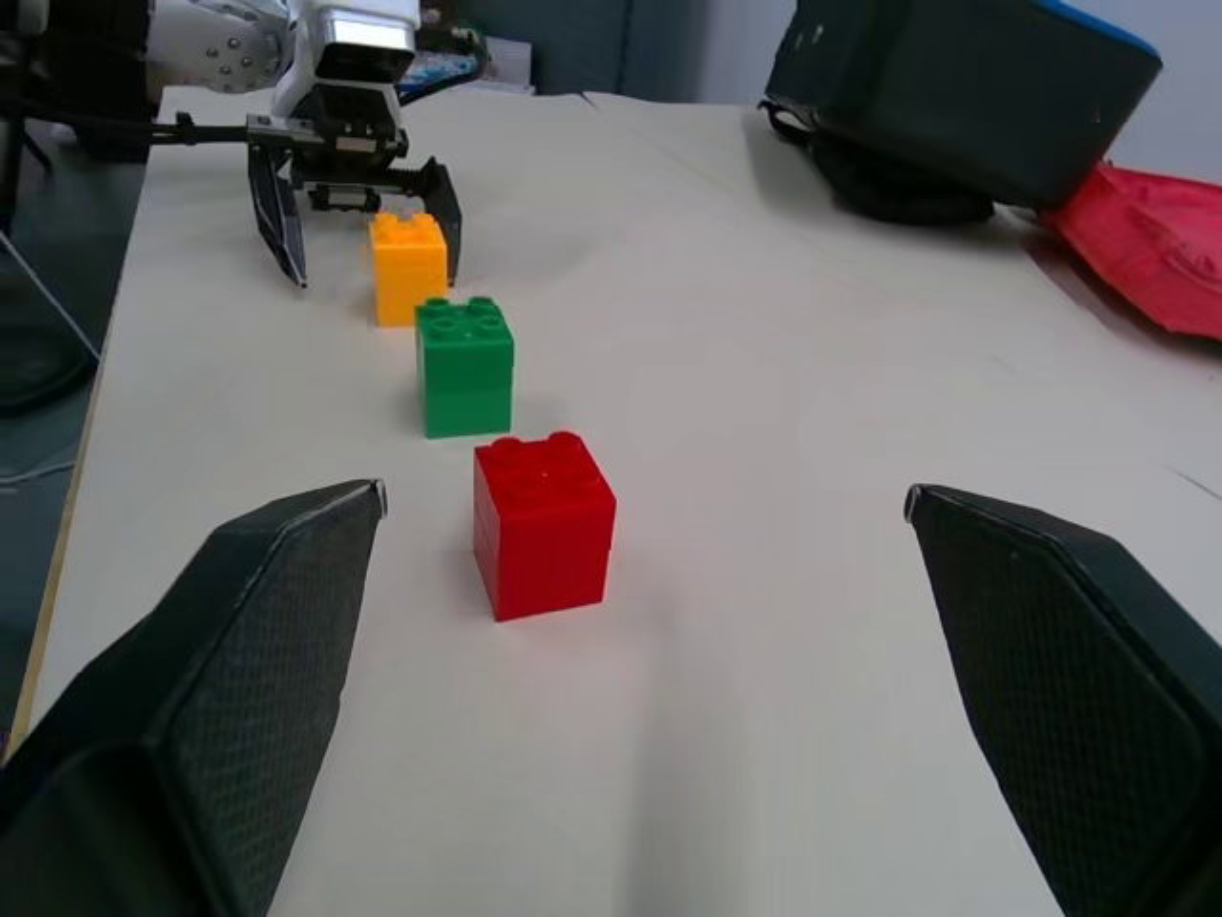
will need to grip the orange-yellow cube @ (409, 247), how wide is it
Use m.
0.030 m
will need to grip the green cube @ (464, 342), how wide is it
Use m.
0.033 m
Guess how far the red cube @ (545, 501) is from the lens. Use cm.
19.6 cm
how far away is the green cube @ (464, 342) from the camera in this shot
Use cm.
26.2 cm
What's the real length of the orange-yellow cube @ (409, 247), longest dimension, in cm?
4.6 cm
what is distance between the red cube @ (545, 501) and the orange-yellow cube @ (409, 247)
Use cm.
17.2 cm
